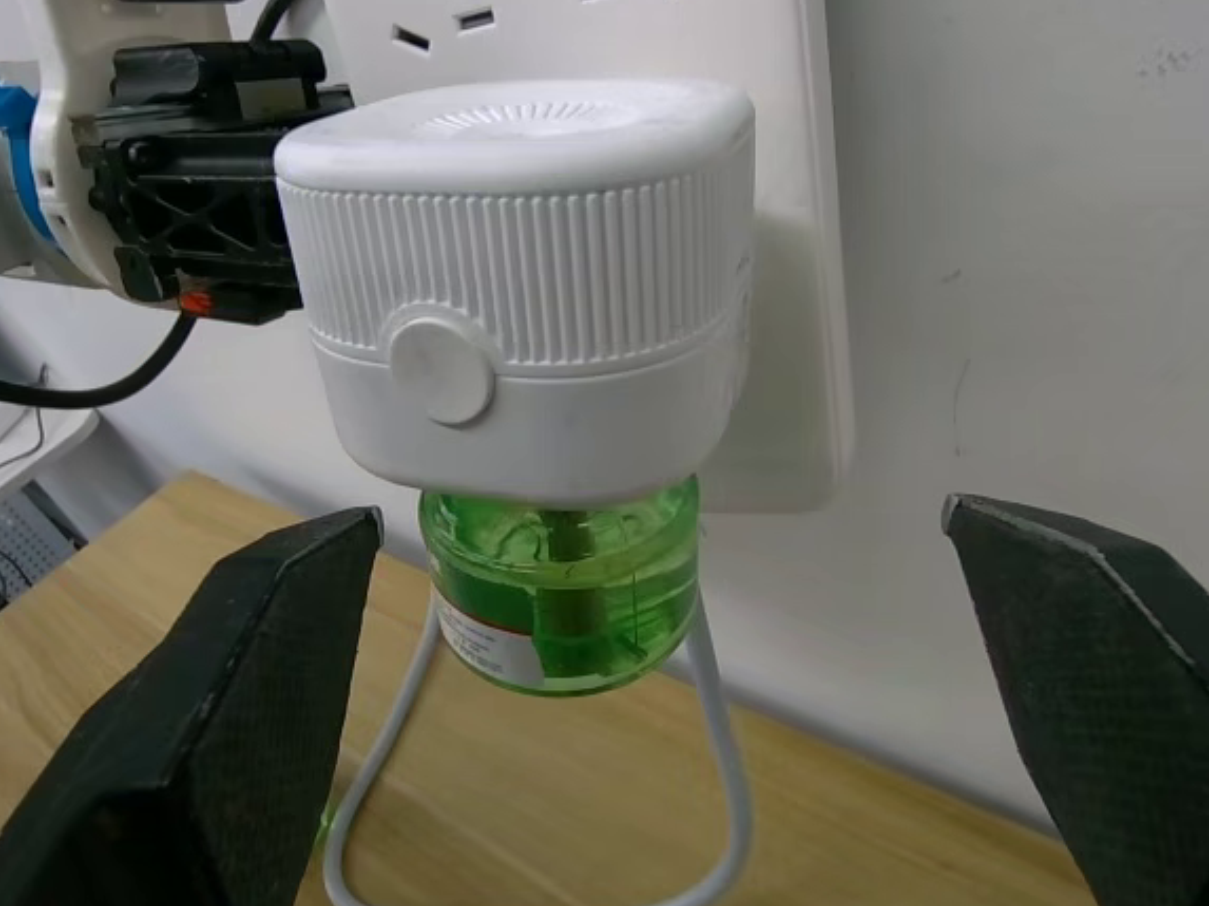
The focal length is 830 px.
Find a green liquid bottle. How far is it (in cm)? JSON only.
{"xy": [560, 602], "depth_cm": 11.6}
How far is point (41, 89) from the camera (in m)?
0.178
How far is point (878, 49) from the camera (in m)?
0.169
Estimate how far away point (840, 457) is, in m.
0.168
